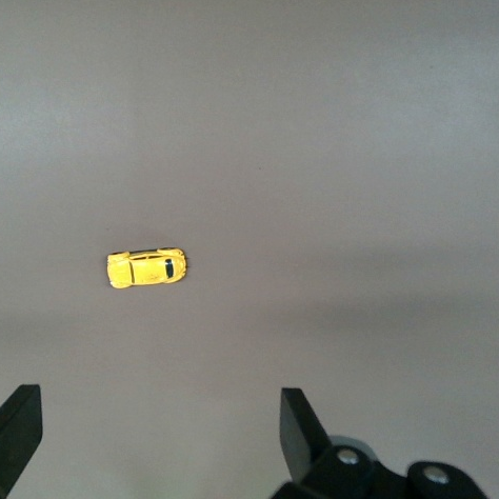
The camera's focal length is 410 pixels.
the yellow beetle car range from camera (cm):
53.0
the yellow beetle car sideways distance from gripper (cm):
left 2.1
